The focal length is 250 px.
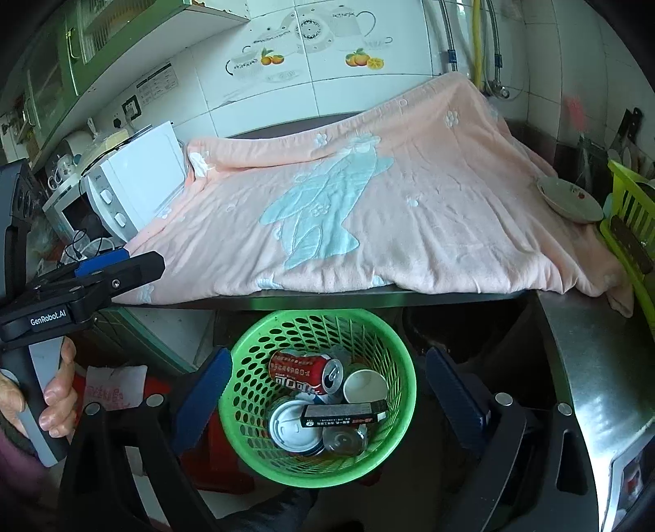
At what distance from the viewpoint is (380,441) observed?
0.258 metres

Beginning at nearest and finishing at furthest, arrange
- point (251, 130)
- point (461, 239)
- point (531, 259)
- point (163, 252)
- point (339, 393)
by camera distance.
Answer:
point (531, 259) → point (461, 239) → point (339, 393) → point (163, 252) → point (251, 130)

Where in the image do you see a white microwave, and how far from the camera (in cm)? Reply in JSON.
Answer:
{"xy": [131, 184], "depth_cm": 45.1}

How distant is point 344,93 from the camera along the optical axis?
54.7 cm

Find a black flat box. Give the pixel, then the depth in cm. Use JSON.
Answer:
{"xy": [344, 414], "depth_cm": 32.3}

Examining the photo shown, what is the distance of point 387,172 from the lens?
1.718ft

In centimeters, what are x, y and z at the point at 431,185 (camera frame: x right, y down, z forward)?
(21.3, -19.0, 45.9)

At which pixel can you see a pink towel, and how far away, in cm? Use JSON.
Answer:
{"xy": [369, 213], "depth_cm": 42.2}

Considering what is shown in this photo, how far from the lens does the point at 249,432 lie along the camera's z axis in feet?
1.017

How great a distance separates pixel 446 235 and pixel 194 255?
0.439 m

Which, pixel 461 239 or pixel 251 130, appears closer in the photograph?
pixel 461 239

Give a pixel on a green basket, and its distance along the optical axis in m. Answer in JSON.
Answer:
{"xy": [393, 356], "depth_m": 0.328}

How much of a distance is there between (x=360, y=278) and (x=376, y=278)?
0.019 meters

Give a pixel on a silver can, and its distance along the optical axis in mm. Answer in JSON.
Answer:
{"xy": [343, 440], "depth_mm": 323}

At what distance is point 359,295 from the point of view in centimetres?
31.4

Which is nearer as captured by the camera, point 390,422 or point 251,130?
point 390,422

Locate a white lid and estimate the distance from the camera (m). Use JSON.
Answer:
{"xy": [292, 426], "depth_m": 0.346}

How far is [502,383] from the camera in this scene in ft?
1.346

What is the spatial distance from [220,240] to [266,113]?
1.427 feet

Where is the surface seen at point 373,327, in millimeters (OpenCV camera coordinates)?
(66, 70, 353)

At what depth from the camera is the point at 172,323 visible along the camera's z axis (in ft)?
2.053

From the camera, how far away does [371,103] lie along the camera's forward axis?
22.04 inches

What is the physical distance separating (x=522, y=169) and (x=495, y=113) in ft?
0.627
